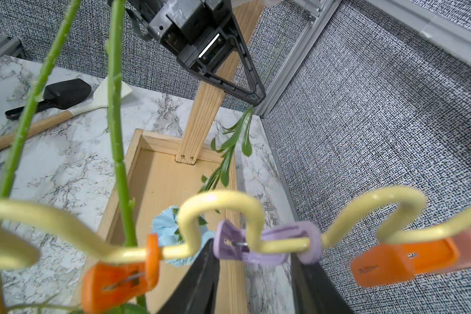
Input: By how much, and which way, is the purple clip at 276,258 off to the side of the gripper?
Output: Right 1.0cm
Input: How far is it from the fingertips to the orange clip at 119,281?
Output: 6.0cm
